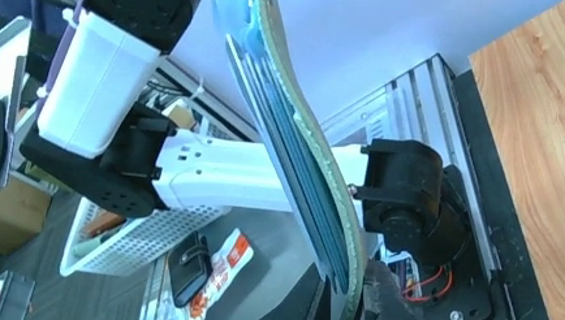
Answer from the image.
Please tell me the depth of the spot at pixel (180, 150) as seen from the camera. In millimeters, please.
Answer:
approx. 536 millimeters
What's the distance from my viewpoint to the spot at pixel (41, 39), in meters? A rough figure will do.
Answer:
approx. 0.61 meters
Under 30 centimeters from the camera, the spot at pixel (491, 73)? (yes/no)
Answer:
no
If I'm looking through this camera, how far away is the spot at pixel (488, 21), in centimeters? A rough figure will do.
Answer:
approx. 73 centimeters
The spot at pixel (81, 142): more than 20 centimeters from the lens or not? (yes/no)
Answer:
yes
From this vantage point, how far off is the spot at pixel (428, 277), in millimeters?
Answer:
approx. 554 millimeters
